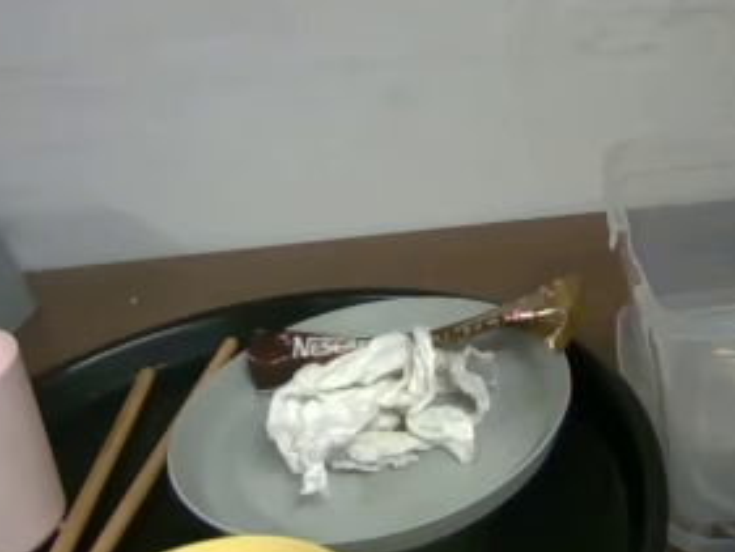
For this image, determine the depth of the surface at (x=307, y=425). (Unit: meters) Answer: Estimated at 0.386 m.
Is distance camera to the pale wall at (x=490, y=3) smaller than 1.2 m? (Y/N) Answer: Y
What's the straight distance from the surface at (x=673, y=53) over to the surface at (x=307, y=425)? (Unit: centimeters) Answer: My estimate is 36.2 cm.
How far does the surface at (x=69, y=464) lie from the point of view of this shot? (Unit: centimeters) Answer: Maybe 44.9 cm.
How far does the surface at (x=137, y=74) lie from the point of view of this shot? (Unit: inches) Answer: That's 24.9 in.
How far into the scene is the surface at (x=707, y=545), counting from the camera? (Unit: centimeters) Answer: About 29.8 cm from the camera.
